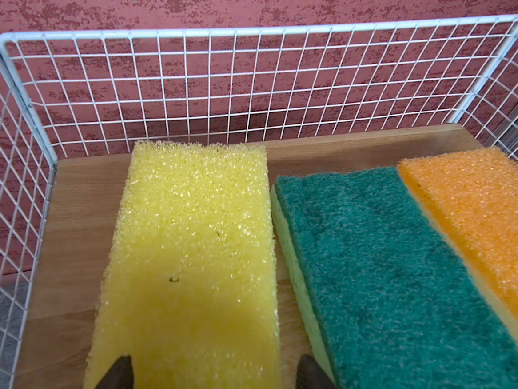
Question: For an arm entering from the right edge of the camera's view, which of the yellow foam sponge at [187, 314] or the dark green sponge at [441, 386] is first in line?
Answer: The dark green sponge

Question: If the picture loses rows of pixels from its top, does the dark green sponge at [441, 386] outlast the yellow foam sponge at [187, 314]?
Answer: Yes

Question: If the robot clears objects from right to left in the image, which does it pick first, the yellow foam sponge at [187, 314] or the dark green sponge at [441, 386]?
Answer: The dark green sponge

